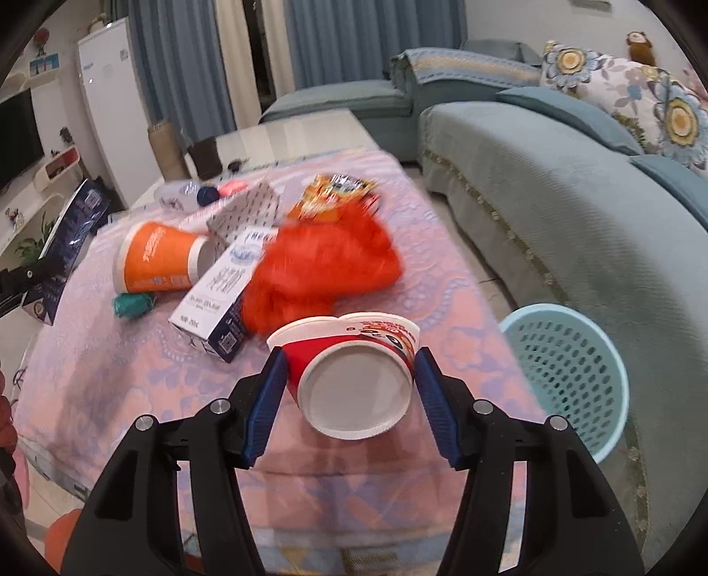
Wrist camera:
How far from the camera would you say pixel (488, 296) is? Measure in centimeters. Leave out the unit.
70.2
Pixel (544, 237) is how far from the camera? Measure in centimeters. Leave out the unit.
45.9
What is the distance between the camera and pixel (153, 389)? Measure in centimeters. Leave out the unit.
17.8
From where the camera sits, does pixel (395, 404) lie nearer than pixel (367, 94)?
yes
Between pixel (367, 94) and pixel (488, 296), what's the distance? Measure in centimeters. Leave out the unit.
107.9
